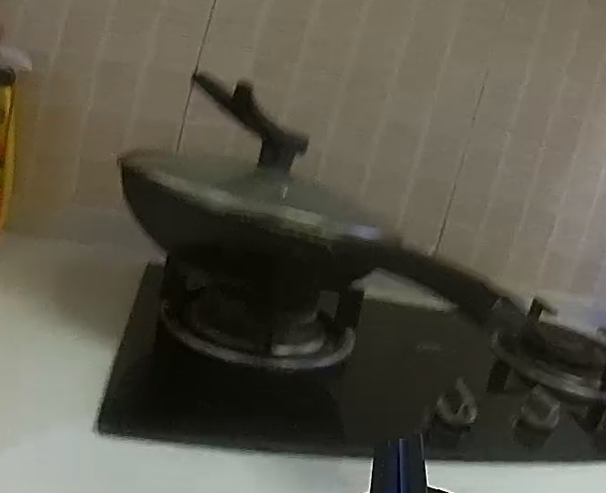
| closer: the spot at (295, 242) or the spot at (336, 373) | The spot at (295, 242). |
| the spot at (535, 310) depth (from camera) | 783 mm. |
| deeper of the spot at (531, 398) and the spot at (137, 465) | The spot at (531, 398). |
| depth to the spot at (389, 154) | 879 mm. |
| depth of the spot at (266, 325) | 568 mm. |
